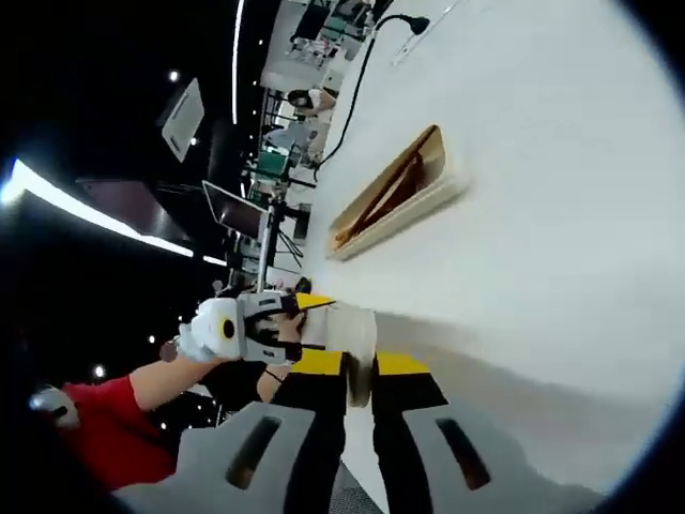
Prompt: Let me know the depth of the surface at (468, 360). (in cm)
Response: 11.0

Prompt: Let me know the depth of the surface at (195, 357). (in cm)
Response: 21.3

Prompt: Let me know the depth of the surface at (444, 349). (in cm)
Response: 13.0

Prompt: Let me know the depth of the surface at (241, 162). (in cm)
Response: 169.7

Prompt: Let me know the depth of the surface at (347, 146). (in cm)
Response: 46.6

Prompt: Let me know the depth of the surface at (398, 64). (in cm)
Response: 27.9

Prompt: what depth is the surface at (450, 73) at
(in cm)
Response: 16.0

